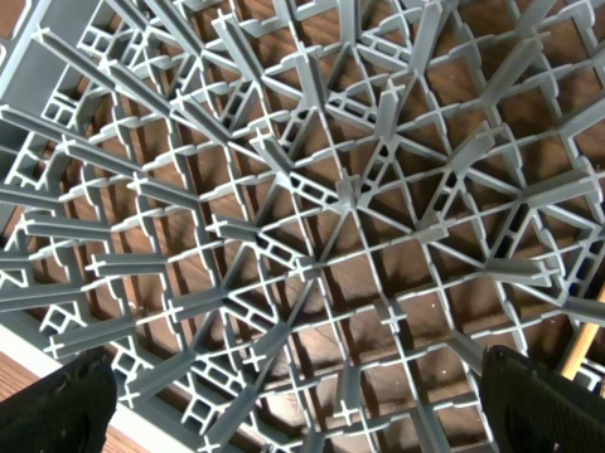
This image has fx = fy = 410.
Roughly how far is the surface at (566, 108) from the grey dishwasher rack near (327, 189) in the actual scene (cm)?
17.4 cm
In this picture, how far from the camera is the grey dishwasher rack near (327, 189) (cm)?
Its depth is about 30.2 cm.
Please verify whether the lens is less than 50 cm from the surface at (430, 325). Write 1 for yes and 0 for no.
1
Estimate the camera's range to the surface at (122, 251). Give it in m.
Close to 0.332 m.
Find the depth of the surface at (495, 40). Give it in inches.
It's 11.4 in away.
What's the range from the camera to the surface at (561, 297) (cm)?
Maybe 26.9 cm.
